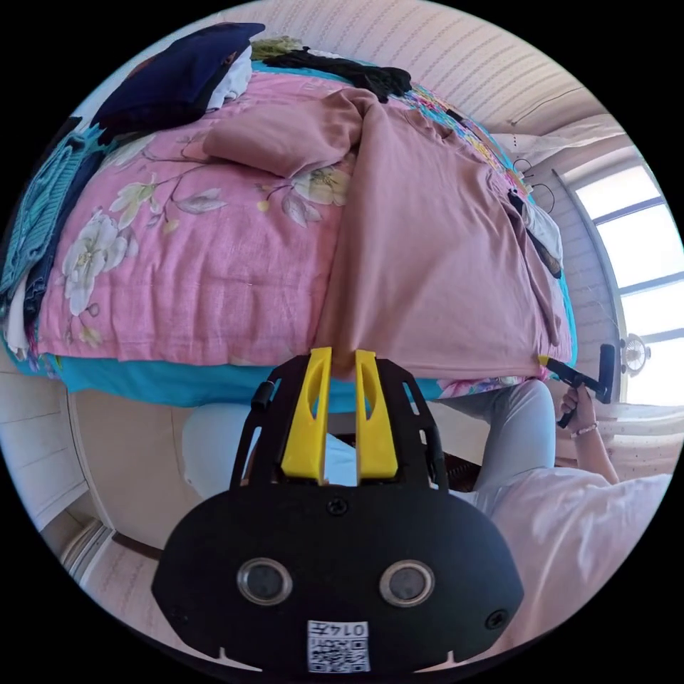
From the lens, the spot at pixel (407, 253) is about 22.9 centimeters away.
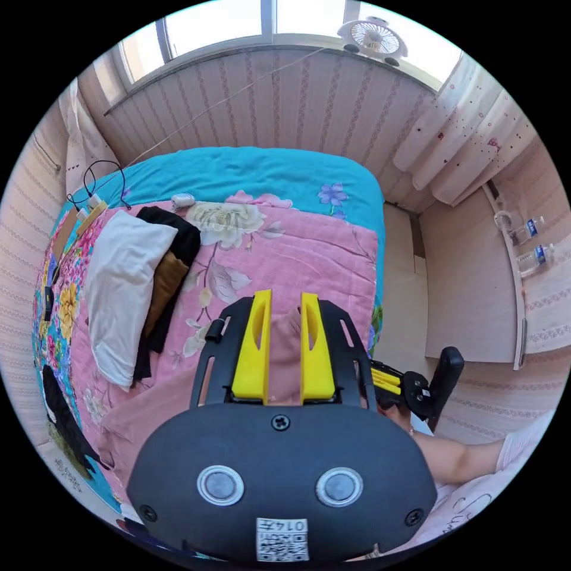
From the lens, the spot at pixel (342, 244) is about 34.2 centimeters away.
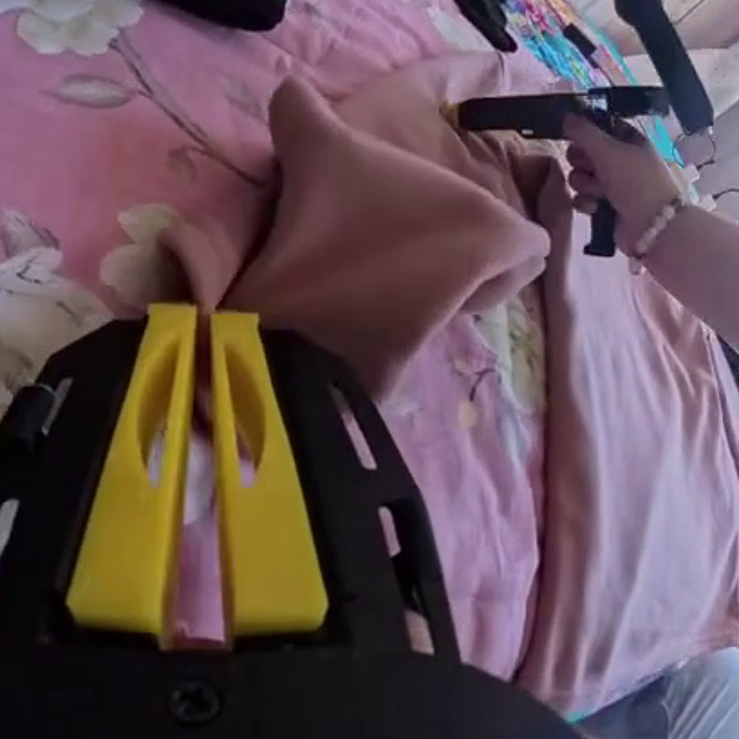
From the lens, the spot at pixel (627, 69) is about 186.0 centimeters away.
